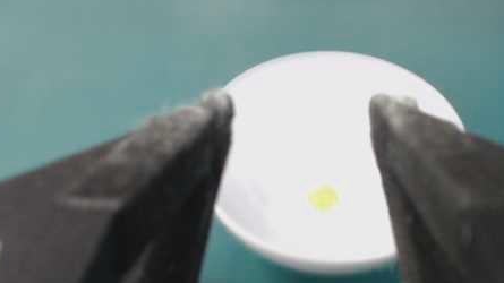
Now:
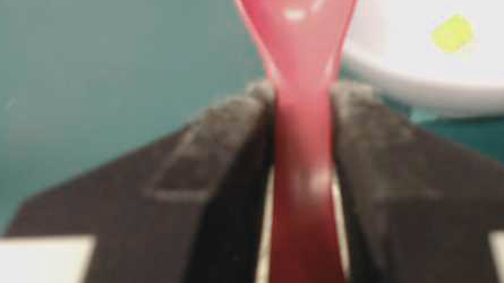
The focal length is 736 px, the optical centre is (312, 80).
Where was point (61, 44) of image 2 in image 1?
[12, 164]
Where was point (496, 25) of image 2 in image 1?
[357, 193]
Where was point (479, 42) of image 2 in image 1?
[341, 207]
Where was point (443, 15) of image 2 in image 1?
[318, 179]
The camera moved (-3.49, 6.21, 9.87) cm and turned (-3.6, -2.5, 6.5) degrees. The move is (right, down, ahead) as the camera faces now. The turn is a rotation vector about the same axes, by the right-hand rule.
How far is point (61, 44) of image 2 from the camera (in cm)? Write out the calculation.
Same point in image 1: (12, 164)
Lens distortion: small
With the camera's turn undone = (12, 164) rotated by (3.6, 2.5, -6.5) degrees = (59, 147)
Shift in y = 147 − 44 = 103 px
Pixels from centre = 147 − 80 = 67 px
Depth = (focal length × move down − pixels from centre × move ahead) ÷ shift = (736 × 6.21 − 67 × 9.87) ÷ 103 = (4570.56 − 661.29) ÷ 103 = 3909.27 ÷ 103 = 38.0 cm
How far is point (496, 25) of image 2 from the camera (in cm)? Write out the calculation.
Same point in image 1: (357, 193)
Lens distortion: small
With the camera's turn undone = (357, 193) rotated by (3.6, 2.5, -6.5) degrees = (399, 139)
Shift in y = 139 − 25 = 114 px
Pixels from centre = 139 − 80 = 59 px
Depth = (focal length × move down − pixels from centre × move ahead) ÷ shift = (736 × 6.21 − 59 × 9.87) ÷ 114 = (4570.56 − 582.33) ÷ 114 = 3988.23 ÷ 114 = 35.0 cm
